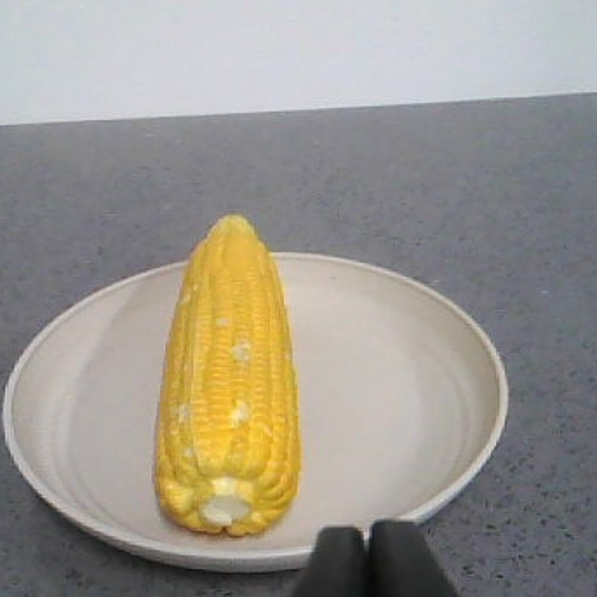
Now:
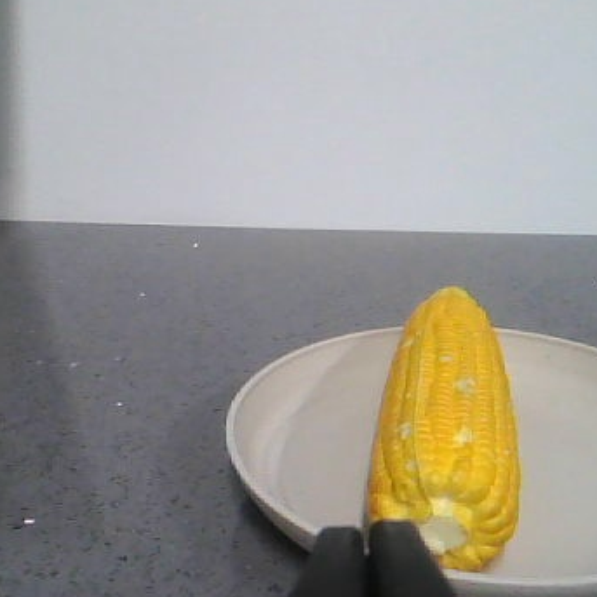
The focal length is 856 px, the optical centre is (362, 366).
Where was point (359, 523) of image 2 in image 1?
[153, 491]
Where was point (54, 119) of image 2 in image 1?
out of view
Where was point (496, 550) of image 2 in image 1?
[281, 511]
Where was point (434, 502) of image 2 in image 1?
[215, 482]
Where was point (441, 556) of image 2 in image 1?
[230, 523]
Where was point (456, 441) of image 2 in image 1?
[232, 419]
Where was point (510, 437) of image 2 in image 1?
[288, 395]
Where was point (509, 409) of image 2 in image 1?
[287, 362]
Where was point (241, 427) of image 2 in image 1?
[19, 410]
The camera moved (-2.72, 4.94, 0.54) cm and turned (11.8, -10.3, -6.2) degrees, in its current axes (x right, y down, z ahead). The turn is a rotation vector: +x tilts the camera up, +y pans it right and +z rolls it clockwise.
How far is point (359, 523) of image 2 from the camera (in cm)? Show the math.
In image 1: (153, 491)
Lens distortion: small
With the camera's turn undone = (153, 491) rotated by (-11.8, 10.3, 6.2) degrees = (283, 657)
Disparity in y = 657 - 523 = 134 px
Pixels from centre = 657 - 366 = 291 px
Depth = (focal length * move down - pixels from centre * move ahead) / disparity = (856 * 4.94 - 291 * 0.54) / 134 = (4228.64 - 157.14) / 134 = 4071.5 / 134 = 30.4 cm
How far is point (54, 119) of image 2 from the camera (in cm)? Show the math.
In image 1: out of view, so can't triangulate
Depth by eye ≈ 62.9 cm
